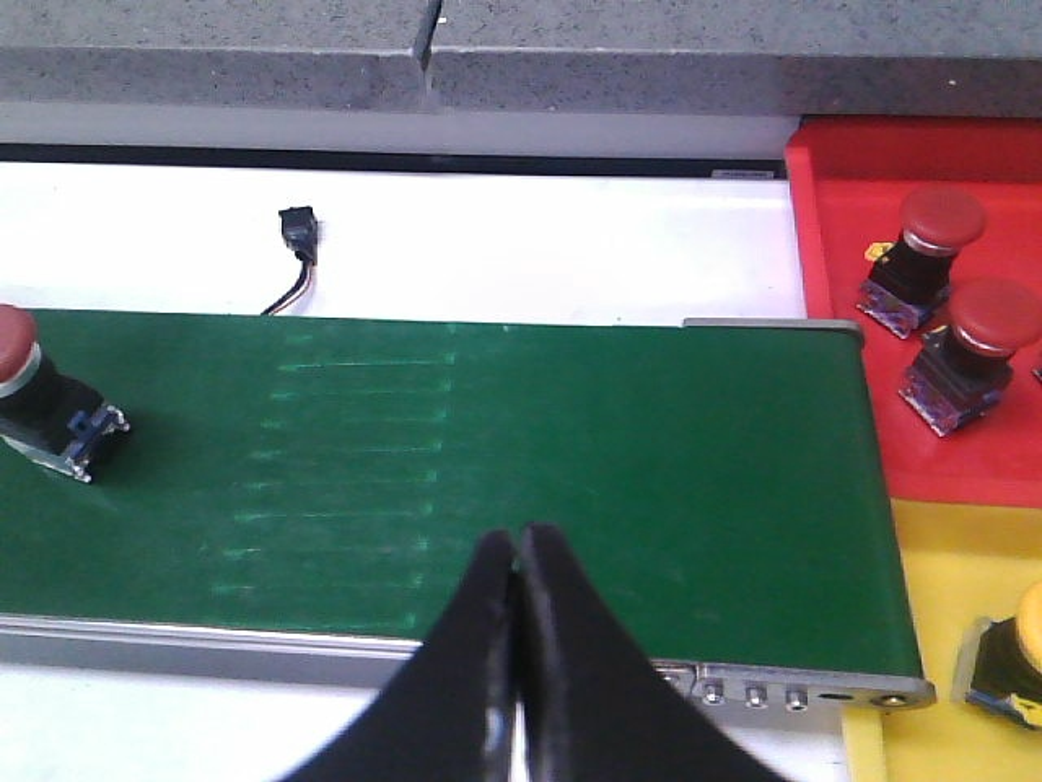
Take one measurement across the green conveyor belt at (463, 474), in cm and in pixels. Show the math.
True size ≈ 31.4 cm
Endpoints: (121, 450), (888, 504)
Apparent size = √((888 - 121)² + (504 - 450)²) = 769 px
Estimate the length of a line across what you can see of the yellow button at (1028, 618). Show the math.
True size ≈ 2.4 cm
Endpoints: (1028, 588), (1028, 662)
Apparent size = 662 - 588 = 74 px
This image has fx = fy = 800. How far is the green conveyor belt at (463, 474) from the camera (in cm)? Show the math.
Distance from the camera = focal length · true size / apparent size = 800 · 31.4 / 769 = 32.7 cm
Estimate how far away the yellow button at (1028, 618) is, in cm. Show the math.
Distance from the camera = focal length · true size / apparent size = 800 · 2.4 / 74 = 25.9 cm
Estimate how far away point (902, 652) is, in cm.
27.8
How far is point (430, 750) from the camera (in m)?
0.064
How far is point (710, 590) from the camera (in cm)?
29.5
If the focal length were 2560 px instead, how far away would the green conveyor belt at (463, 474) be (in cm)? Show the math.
Distance from the camera = focal length · true size / apparent size = 2560 · 31.4 / 769 = 104.5 cm
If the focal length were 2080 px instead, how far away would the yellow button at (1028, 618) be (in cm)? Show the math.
Distance from the camera = focal length · true size / apparent size = 2080 · 2.4 / 74 = 67.5 cm
